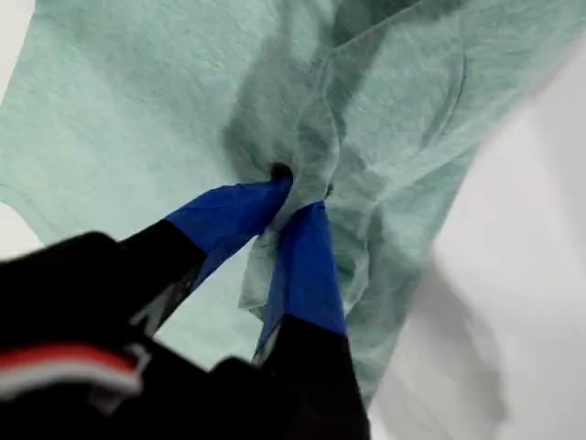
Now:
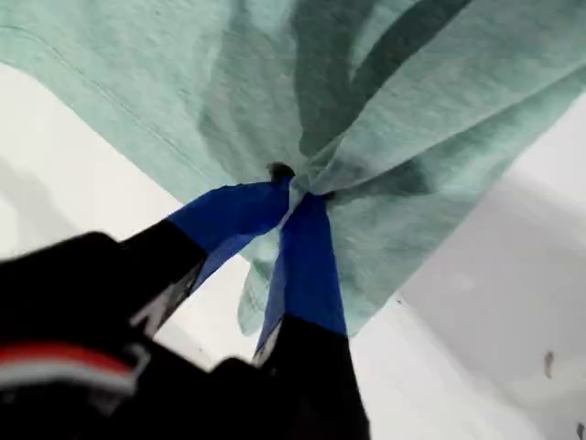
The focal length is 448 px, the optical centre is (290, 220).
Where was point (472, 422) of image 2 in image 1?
out of view
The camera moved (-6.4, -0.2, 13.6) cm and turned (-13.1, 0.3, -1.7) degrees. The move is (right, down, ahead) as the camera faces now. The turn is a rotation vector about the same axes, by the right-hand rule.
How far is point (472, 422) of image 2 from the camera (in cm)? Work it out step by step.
Same point in image 1: out of view, so can't triangulate
Depth ≈ 18.4 cm
